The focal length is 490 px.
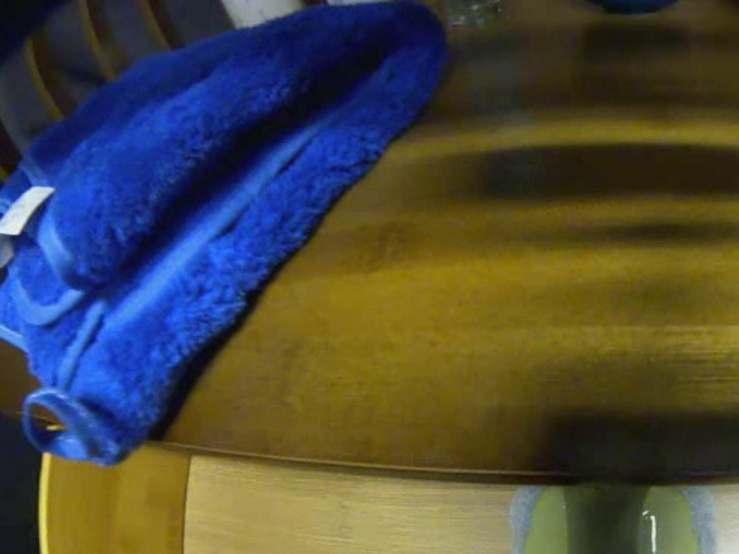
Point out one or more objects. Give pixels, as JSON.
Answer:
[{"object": "folded blue towel", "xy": [203, 203]}]

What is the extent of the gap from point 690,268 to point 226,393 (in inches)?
4.49

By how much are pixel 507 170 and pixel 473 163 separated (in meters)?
0.012

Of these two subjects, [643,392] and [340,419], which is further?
[340,419]

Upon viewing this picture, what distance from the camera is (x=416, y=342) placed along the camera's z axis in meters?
0.103

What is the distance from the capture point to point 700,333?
2.94 inches

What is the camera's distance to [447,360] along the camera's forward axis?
0.096 metres

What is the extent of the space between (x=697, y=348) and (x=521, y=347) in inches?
1.33

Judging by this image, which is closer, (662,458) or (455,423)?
(662,458)

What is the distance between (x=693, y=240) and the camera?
89 mm

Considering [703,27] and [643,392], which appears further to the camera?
[703,27]

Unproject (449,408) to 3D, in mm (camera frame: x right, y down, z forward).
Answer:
(15, 28, 89)

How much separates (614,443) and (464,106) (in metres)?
0.136

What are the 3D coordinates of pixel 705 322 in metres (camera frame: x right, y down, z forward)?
(0.061, 0.008, 0.075)

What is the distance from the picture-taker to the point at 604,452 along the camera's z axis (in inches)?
2.75

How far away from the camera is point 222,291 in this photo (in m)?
0.129

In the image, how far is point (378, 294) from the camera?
0.117 metres

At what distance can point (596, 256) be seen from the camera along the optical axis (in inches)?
3.78
